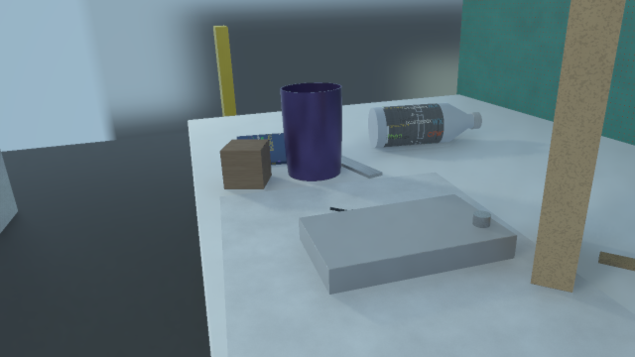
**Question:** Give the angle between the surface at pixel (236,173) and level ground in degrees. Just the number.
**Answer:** 90

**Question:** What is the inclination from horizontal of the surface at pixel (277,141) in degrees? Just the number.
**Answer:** 23

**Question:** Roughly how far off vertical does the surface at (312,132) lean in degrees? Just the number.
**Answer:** 1

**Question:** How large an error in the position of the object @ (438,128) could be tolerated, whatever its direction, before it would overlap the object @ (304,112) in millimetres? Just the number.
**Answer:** 95

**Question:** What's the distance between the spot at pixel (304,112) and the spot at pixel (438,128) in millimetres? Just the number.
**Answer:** 271

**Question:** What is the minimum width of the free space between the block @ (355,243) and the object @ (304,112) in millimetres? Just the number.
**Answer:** 163

